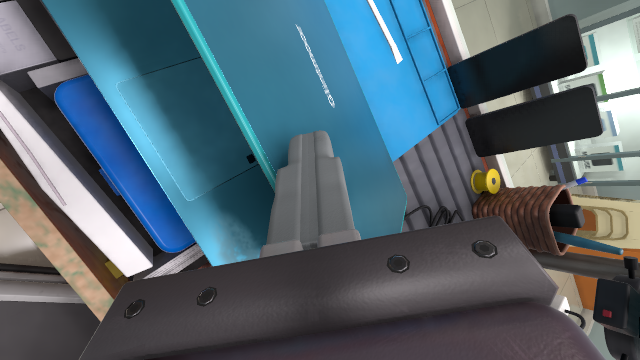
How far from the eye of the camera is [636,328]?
0.278 m

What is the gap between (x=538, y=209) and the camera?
1.311 ft

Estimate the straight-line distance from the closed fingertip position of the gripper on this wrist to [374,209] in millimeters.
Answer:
112

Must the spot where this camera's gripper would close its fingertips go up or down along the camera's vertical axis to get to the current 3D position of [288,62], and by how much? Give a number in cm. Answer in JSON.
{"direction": "up", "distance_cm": 6.5}

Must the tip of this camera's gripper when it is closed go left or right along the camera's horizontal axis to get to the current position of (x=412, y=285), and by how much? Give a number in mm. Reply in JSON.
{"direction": "right", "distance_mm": 21}

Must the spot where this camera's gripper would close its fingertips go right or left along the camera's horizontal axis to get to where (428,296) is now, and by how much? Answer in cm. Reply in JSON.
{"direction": "right", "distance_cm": 2.4}

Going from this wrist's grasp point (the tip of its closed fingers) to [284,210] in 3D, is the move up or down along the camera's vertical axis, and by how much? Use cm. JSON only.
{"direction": "down", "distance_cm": 2.4}

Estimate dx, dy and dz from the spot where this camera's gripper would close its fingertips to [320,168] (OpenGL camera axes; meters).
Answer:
(0.003, -0.009, 0.040)

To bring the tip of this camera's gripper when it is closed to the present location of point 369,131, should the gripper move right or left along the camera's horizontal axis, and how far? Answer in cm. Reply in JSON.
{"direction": "right", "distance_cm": 5.6}

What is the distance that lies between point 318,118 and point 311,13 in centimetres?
12.1

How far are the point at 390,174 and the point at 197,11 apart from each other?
0.249 metres

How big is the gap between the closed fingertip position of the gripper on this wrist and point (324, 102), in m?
0.083

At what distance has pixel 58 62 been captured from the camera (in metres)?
0.279

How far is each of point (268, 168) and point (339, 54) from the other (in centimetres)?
20.5

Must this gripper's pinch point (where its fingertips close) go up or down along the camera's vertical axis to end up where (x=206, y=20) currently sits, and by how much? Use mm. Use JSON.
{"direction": "up", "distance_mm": 60}

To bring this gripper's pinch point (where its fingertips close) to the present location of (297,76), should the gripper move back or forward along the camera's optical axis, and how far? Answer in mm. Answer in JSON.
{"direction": "forward", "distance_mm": 41}

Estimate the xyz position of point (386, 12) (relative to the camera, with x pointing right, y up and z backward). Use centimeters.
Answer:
(9.3, 23.4, -39.5)

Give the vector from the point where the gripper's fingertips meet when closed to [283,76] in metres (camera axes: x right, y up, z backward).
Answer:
(-0.020, 0.052, -0.024)

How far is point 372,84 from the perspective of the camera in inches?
14.84

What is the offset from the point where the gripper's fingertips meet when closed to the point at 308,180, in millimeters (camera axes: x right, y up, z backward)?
(-1, -13, 43)
